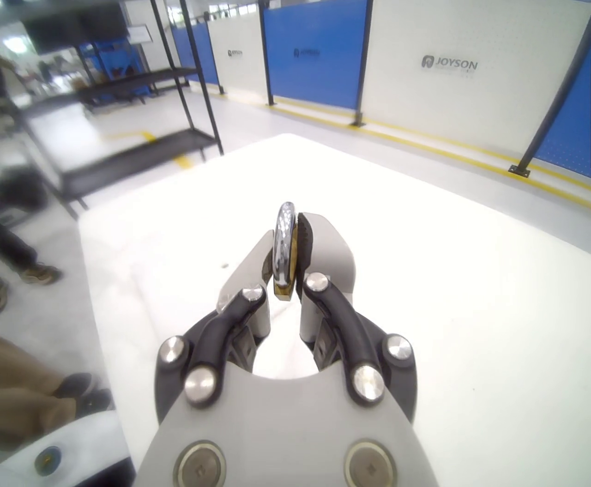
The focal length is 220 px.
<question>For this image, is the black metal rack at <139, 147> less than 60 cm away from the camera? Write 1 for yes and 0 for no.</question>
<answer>0</answer>
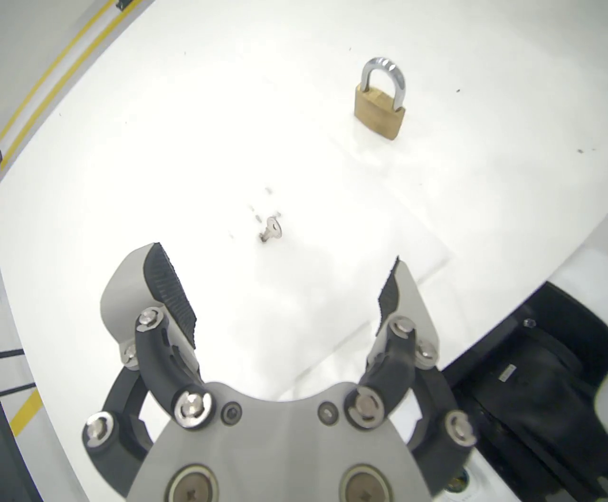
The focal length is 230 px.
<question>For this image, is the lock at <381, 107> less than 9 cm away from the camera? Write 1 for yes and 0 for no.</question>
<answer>0</answer>
